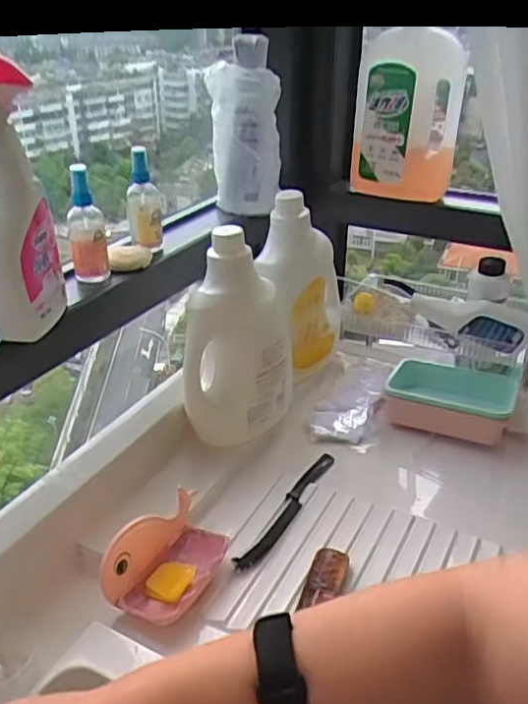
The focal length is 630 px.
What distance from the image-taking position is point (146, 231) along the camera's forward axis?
0.842 metres

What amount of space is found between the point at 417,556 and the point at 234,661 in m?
0.385

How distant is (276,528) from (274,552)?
35 millimetres

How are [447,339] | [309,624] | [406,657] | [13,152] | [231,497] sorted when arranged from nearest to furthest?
[406,657], [309,624], [13,152], [231,497], [447,339]

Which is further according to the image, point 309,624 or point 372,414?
point 372,414

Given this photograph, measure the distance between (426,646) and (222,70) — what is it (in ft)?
2.513

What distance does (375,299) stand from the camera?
3.619 feet

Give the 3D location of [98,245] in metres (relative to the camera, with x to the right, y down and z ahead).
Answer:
(-0.195, -0.126, 0.746)

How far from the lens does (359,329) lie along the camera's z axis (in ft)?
3.560

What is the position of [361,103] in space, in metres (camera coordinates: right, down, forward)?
(0.152, -0.388, 1.007)

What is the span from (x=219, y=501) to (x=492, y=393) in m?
0.453

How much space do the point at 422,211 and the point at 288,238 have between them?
269 millimetres

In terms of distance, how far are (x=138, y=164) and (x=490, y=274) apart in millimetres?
541

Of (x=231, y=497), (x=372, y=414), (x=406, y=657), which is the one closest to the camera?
(x=406, y=657)

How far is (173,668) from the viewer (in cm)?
37.4

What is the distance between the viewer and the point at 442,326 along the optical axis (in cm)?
100.7

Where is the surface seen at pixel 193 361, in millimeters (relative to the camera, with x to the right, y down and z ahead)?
(-91, 12, 808)

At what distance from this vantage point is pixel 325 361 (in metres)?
1.005

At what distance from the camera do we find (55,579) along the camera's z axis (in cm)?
67.6

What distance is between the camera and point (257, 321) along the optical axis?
0.822 m

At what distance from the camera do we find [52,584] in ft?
2.202

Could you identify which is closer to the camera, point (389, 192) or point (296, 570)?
point (296, 570)

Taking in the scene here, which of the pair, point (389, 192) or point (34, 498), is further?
point (389, 192)
